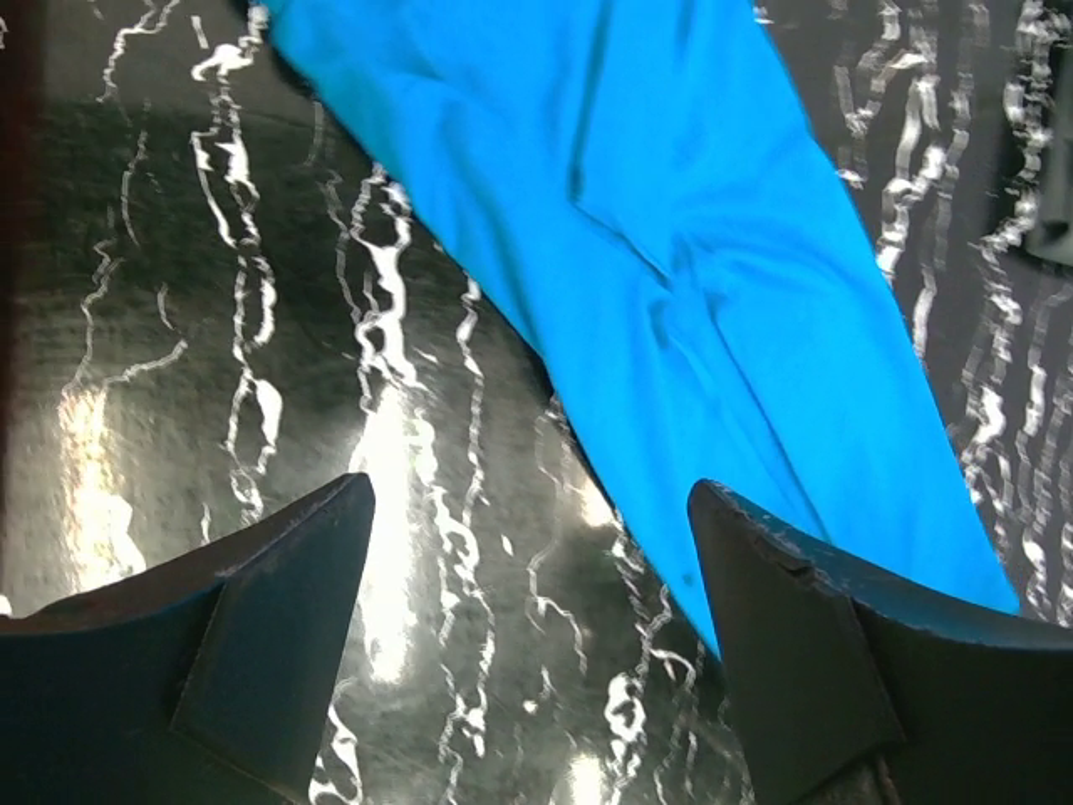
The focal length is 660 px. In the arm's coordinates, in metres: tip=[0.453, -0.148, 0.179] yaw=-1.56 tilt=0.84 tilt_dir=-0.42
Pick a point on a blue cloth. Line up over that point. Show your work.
Blue cloth: at (612, 158)
Spot straight below the gripper: (381, 409)
Error right in the picture: about 0.108 m
Error up in the picture: about 0.119 m
Picture right, in the arm's axes = (cos(yaw), sin(yaw)) = (cos(-1.56), sin(-1.56)) = (0.011, -1.000)
Picture up, in the arm's axes = (-sin(yaw), cos(yaw)) = (1.000, 0.011)
Move = error right * picture right + error up * picture up = 0.108 * (0.011, -1.000) + 0.119 * (1.000, 0.011) = (0.120, -0.107) m
Target = tip + move = (0.453, -0.148) + (0.120, -0.107) = (0.573, -0.255) m
Distance to move = sqrt(0.120^2 + (-0.107)^2) = 0.161 m
Lined up before moving (within 0.02 m)? 0.161 >= 0.02, so no
